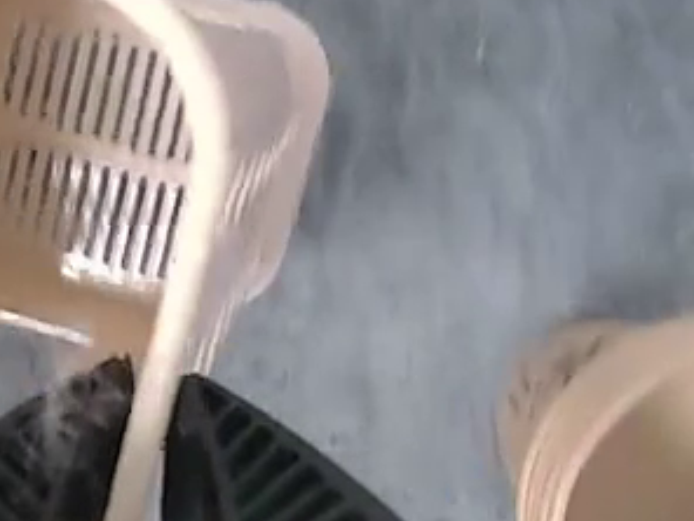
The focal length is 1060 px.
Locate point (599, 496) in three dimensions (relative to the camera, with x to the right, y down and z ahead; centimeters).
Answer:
(6.5, 6.1, 29.4)

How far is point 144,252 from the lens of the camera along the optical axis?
28.3cm

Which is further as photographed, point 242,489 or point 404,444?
point 404,444

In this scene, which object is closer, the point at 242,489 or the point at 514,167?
the point at 242,489

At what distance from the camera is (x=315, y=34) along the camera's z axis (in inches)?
11.27

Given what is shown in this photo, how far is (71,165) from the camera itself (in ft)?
0.889

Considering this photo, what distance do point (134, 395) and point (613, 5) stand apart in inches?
8.18

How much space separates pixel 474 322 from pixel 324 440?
0.051 metres

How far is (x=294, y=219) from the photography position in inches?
11.21

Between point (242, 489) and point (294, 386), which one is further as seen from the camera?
point (294, 386)

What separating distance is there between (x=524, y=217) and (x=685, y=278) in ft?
0.143

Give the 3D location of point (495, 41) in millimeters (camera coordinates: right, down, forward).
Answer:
(39, -58, 289)

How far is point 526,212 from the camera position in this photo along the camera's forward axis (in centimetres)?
29.1

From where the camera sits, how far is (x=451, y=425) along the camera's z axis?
0.294m

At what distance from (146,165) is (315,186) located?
4.7 centimetres

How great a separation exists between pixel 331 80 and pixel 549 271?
0.251ft

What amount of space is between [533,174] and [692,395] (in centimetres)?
6.9

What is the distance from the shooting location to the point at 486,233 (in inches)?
11.47

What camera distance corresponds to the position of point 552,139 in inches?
11.44

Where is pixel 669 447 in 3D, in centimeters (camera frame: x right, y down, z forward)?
(8.2, 4.8, 29.3)

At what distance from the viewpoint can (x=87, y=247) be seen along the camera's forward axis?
0.282 meters
